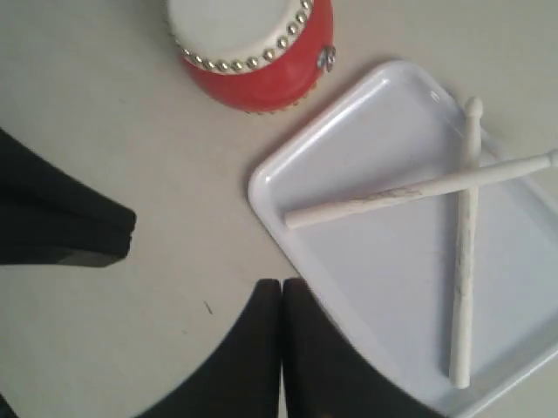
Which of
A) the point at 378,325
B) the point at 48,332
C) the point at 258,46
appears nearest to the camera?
the point at 258,46

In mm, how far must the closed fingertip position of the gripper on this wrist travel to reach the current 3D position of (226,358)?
44

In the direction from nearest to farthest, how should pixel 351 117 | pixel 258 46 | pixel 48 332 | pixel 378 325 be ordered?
pixel 258 46 < pixel 378 325 < pixel 351 117 < pixel 48 332

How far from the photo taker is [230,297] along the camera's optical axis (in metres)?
0.413

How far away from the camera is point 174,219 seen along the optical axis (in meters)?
0.448

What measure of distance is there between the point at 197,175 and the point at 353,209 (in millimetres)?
168

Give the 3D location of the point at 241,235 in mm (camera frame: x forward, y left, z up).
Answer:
(422, 35, -43)

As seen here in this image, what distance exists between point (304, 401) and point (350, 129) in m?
0.365

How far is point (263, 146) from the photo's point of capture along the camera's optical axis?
434 mm

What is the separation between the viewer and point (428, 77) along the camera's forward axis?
397 millimetres

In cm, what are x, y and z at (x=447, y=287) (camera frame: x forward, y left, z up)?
(36.3, -14.3, -8.1)

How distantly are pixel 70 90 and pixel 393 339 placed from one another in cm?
45.1

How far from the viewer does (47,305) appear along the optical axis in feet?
1.535

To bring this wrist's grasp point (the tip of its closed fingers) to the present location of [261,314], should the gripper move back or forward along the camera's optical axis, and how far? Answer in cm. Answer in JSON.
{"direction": "back", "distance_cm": 2.6}

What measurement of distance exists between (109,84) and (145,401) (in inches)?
13.58

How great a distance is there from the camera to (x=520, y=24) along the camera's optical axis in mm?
387

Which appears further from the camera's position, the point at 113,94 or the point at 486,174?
the point at 113,94

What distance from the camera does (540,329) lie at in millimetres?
340

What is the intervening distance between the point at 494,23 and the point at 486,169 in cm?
14.4

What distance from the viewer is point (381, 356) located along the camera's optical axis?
1.206 ft

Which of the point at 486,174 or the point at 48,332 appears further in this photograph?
the point at 48,332

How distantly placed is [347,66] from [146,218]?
0.260 metres

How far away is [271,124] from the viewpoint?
0.437m

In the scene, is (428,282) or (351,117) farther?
(351,117)

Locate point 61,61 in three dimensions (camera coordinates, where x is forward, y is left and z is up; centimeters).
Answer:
(52.9, 26.4, 15.9)

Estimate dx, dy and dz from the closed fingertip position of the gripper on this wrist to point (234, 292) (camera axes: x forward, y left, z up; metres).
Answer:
(0.293, 0.043, -0.063)

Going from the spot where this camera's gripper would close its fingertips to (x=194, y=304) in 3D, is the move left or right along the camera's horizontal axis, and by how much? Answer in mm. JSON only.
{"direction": "left", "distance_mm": 83}
